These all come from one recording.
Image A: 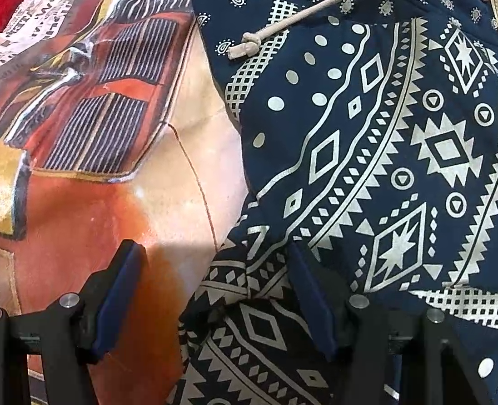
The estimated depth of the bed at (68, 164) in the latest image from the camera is 4.1 inches.
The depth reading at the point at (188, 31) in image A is 5.6 inches.
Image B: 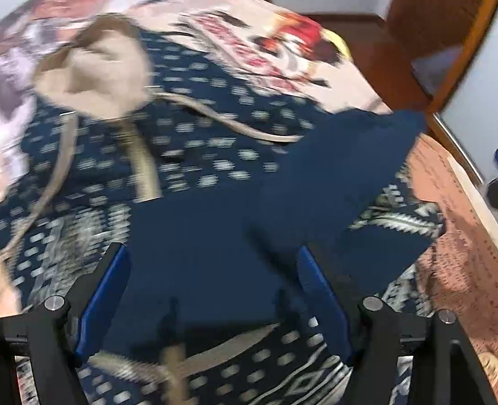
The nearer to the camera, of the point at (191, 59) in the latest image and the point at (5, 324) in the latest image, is the point at (5, 324) in the latest image.
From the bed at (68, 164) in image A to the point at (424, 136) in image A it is 6.7 inches.
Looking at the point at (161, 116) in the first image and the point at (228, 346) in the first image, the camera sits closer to the point at (228, 346) in the first image.
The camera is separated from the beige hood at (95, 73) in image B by 9.8 inches.
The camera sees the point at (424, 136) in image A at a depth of 4.7 inches.
